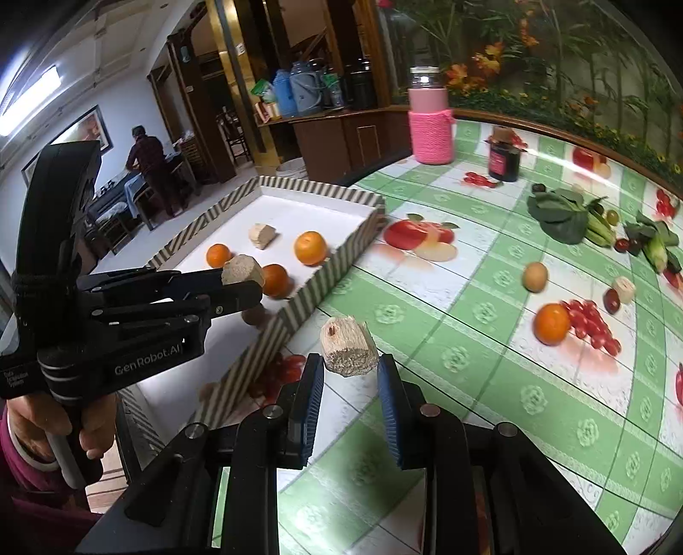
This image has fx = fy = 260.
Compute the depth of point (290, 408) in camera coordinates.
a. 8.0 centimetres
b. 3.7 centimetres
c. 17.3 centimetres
a.
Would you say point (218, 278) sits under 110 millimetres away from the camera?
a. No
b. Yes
a.
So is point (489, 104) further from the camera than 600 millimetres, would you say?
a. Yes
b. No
a.
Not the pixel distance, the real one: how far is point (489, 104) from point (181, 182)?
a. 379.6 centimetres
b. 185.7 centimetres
a.
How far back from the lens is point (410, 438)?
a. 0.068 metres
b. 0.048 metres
a.
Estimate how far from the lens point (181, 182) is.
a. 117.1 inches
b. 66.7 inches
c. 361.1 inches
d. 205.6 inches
a.
